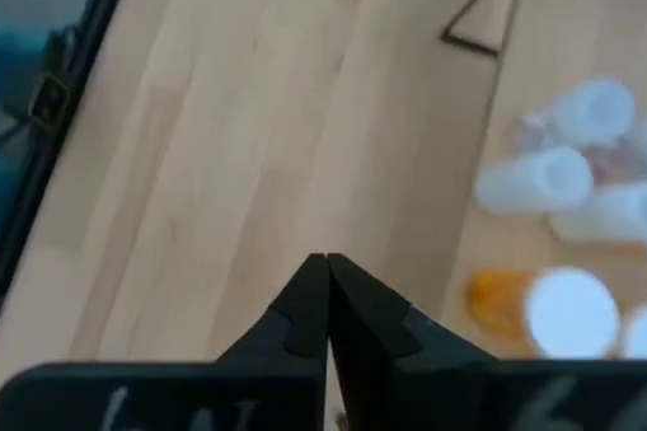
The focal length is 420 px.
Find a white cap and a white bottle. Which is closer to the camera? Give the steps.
White cap: pixel (572, 310), depth ≈ 19.0 cm
White bottle: pixel (538, 183), depth ≈ 21.1 cm
Comparison: 19.0 < 21.1
Closer to the camera: white cap
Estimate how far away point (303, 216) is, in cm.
40.5
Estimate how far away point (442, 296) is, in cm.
26.2
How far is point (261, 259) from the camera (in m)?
0.397
